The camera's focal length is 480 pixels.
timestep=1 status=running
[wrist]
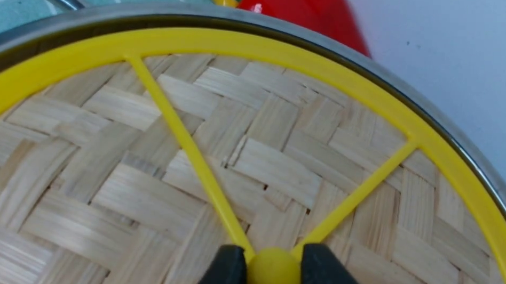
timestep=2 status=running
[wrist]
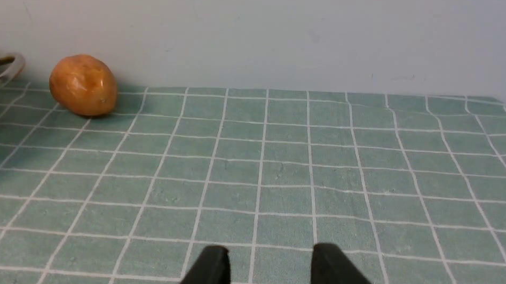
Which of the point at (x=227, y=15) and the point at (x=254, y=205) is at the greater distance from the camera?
the point at (x=227, y=15)
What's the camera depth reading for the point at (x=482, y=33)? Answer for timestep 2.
roughly 508 millimeters
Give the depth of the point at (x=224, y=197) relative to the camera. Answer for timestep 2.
roughly 394 millimeters
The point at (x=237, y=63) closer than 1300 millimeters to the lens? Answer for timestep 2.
yes
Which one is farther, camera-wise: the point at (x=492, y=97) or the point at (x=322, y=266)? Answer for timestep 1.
the point at (x=492, y=97)
